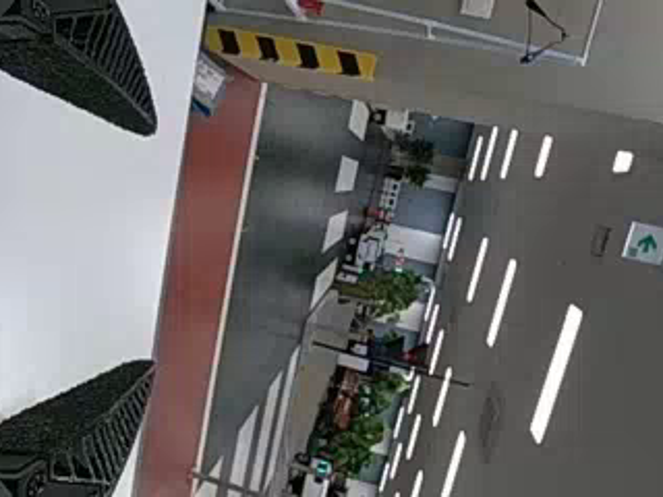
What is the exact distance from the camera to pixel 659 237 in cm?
263.3

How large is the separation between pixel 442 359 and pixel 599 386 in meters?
7.245

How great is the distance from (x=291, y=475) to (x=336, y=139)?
6.057m

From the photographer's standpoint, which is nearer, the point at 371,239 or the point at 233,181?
the point at 233,181

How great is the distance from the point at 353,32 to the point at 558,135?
4.269 ft

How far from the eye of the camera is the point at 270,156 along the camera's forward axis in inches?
140.04

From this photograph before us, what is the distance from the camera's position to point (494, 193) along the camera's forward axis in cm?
892.8

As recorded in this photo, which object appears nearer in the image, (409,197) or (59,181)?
(59,181)

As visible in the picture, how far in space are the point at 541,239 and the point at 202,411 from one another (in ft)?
13.622

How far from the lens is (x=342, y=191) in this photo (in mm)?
7376

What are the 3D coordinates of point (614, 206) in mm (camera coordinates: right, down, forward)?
(2303, -347, 3613)

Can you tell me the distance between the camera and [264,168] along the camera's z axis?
3.479m

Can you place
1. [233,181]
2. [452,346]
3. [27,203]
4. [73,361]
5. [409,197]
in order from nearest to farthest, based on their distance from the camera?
[27,203] → [73,361] → [233,181] → [452,346] → [409,197]

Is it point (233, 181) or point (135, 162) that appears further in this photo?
point (233, 181)

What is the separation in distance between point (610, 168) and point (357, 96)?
259.7 cm

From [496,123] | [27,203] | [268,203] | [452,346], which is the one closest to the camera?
[27,203]

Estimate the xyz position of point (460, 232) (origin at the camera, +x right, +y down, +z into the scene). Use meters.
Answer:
(3.392, -0.409, 11.735)

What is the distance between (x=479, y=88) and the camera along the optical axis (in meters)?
1.863

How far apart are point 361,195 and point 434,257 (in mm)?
5012

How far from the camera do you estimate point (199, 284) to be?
9.615 feet

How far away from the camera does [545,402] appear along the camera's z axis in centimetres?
399.0

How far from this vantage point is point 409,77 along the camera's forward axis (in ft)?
6.291

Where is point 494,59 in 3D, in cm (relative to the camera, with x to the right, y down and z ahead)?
(67.0, -78.1, 183.0)
